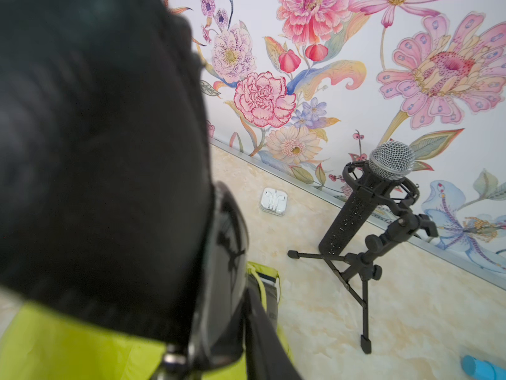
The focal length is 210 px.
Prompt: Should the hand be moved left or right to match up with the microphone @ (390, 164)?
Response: Hmm, right.

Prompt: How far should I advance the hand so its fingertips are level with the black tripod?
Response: Looks like 14.2 centimeters.

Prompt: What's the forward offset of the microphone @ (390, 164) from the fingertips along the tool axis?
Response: Still 20.2 centimeters.

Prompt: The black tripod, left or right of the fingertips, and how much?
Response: That's 21.7 centimeters to the right.

